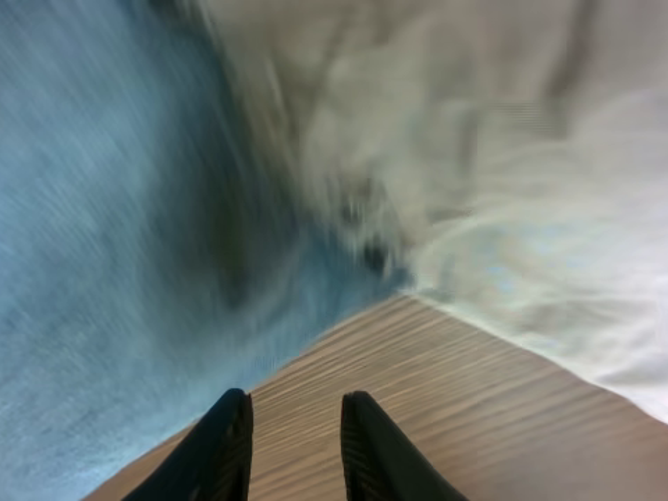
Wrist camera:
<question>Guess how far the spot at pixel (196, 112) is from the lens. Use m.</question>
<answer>0.110 m</answer>
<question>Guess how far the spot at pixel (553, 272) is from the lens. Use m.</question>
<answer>0.135 m</answer>
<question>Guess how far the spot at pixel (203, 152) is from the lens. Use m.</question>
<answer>0.117 m</answer>
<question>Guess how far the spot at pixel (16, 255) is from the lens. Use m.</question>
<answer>0.129 m</answer>
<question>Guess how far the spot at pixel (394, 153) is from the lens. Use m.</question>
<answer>0.120 m</answer>
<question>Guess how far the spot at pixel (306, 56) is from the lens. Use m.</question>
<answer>0.104 m</answer>
